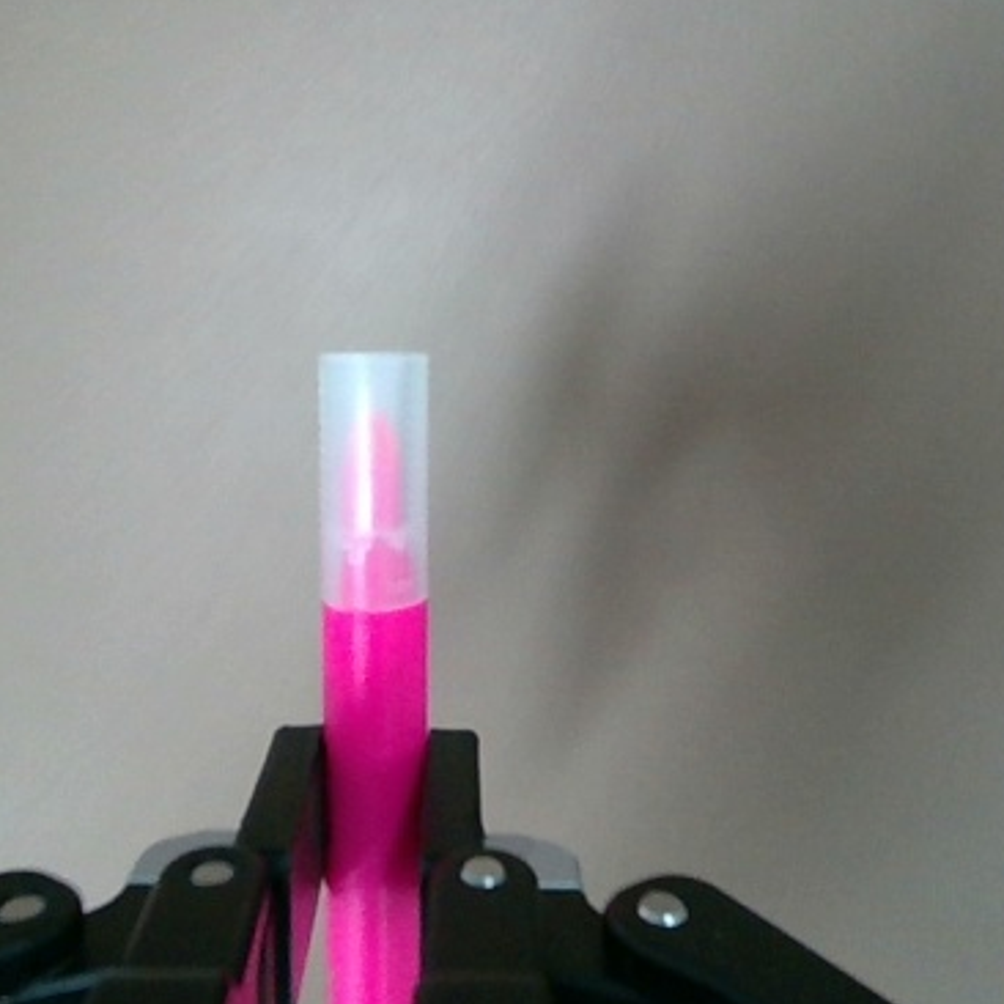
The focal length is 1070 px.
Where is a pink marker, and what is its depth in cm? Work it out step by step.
Position in the image: (371, 393)
Endpoints: (325, 695), (426, 695)
Apparent size = 426 - 325 = 101 px
True size ≈ 1.4 cm
Distance from the camera = focal length × true size / apparent size = 1070 × 1.4 / 101 = 14.8 cm
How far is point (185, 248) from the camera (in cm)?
31.6
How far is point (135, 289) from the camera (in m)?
0.319
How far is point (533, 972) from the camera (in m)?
0.096
